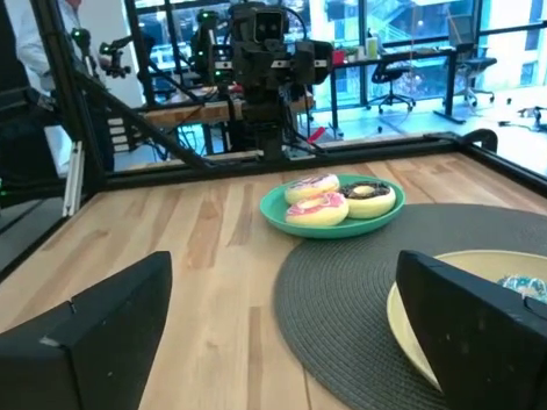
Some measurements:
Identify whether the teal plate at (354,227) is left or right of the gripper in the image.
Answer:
right
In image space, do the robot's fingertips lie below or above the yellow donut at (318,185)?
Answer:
below
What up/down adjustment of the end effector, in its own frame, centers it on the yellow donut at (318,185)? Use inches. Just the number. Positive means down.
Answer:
4.1
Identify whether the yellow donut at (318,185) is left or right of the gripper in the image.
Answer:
right
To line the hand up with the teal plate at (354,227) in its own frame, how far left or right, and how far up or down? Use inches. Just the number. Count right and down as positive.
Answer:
(4.0, 4.9)
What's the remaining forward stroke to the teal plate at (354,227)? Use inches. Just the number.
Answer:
12.4
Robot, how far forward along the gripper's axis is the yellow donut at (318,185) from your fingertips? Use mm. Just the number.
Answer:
415
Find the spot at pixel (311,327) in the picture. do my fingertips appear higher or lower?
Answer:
higher
